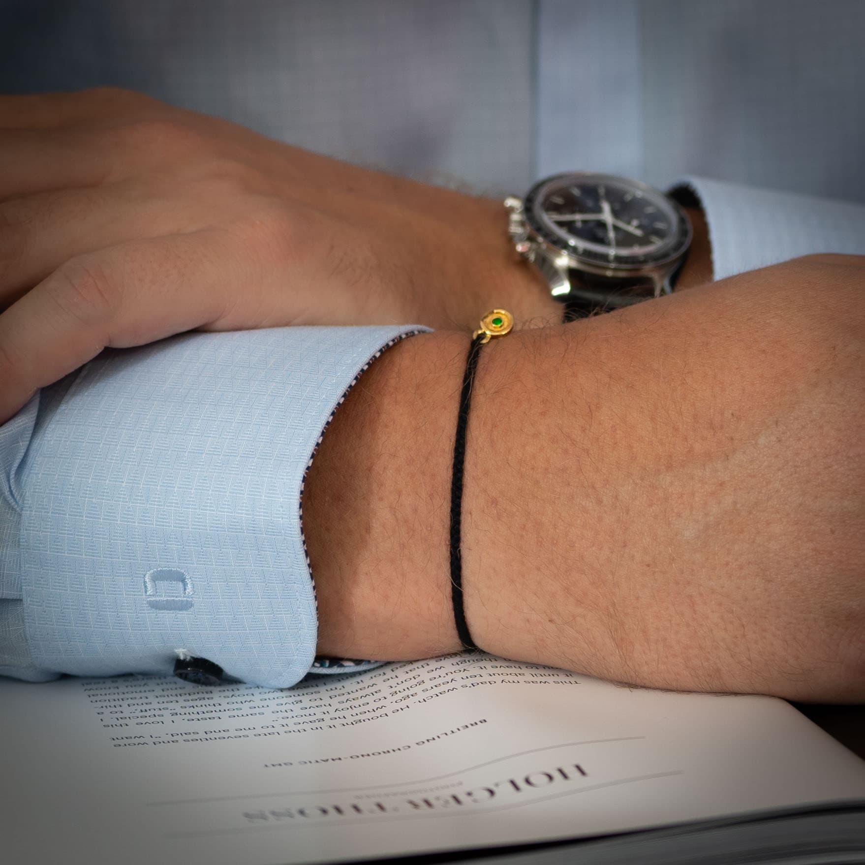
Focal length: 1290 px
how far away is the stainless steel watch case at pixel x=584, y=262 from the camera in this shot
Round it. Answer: 31 cm
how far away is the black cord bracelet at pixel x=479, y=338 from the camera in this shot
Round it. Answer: 26 cm
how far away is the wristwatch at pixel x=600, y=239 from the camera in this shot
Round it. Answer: 32 cm
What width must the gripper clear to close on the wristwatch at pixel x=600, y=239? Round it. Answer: 4 cm
